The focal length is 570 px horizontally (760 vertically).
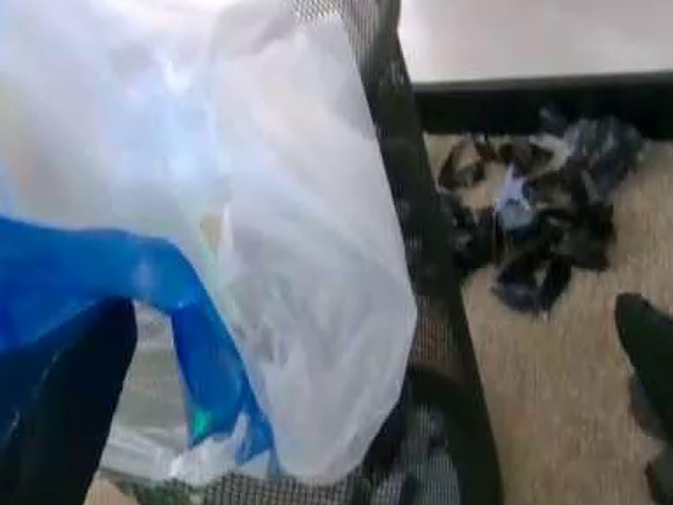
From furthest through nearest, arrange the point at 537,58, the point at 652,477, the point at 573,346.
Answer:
the point at 537,58 > the point at 573,346 > the point at 652,477

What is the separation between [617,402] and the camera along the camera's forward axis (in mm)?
396

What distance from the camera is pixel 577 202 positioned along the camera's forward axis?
0.507 m

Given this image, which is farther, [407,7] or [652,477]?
[407,7]

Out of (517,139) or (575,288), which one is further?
(517,139)

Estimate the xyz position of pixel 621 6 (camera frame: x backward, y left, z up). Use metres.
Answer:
(-0.479, -0.230, 0.149)

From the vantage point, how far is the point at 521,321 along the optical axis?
1.549 feet

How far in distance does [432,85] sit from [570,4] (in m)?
0.172

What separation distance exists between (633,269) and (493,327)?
0.111 metres

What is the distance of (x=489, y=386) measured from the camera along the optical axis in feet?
1.479

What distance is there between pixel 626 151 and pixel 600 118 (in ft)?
0.121

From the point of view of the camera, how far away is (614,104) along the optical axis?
0.521 m

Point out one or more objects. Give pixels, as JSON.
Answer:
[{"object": "garbage bag", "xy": [162, 174]}, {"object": "trash bin", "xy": [416, 474]}]

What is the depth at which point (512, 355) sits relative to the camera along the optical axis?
18.06 inches

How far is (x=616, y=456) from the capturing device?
37.5 cm

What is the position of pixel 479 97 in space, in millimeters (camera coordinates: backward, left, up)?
(-611, -148, 121)

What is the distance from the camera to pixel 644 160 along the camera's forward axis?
0.506 m

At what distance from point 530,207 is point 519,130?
9.8 centimetres
